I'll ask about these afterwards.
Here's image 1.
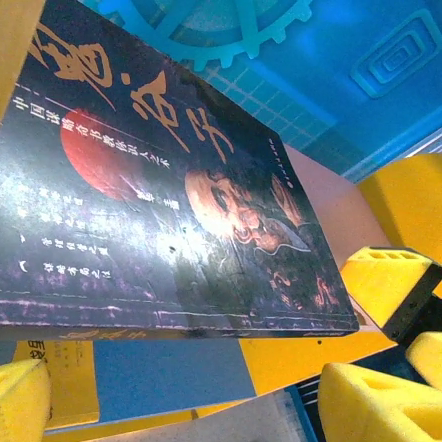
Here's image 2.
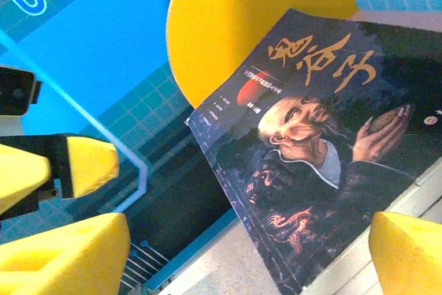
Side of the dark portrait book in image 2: right.
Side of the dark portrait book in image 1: left.
